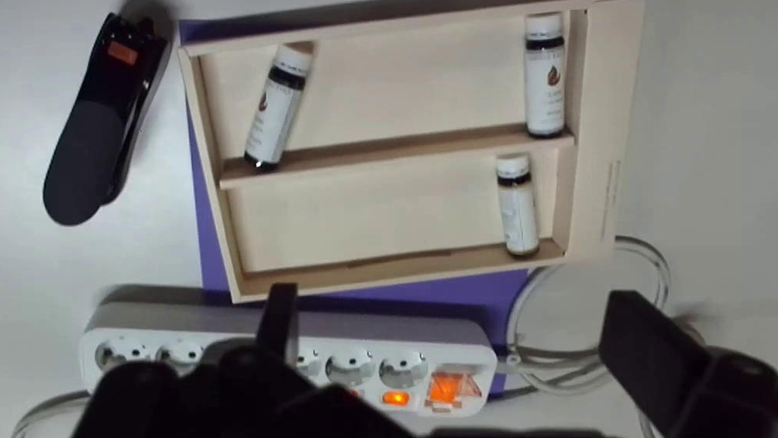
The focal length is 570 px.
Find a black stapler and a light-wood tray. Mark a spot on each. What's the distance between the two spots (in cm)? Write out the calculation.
Black stapler: at (84, 180), depth ≈ 33.2 cm
Light-wood tray: at (373, 209), depth ≈ 42.6 cm
Gap across the image ≈ 17.3 cm
Depth gap = 42.6 - 33.2 = 9.4 cm
Distance = √(gap across the image² + depth gap²) = √(17.3² + 9.4²) = 19.7 cm
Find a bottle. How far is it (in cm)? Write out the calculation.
Position in the image: (294, 54)
Edges: (258, 168), (298, 42)
Span in pixels = √((298 - 258)² + (168 - 42)²) = 132 px
True span ≈ 8.4 cm
Depth = focal length × true span / span in pixels = 570 × 8.4 / 132 = 36.3 cm
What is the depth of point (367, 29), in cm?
35.0
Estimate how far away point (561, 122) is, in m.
0.38
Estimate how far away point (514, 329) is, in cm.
48.3
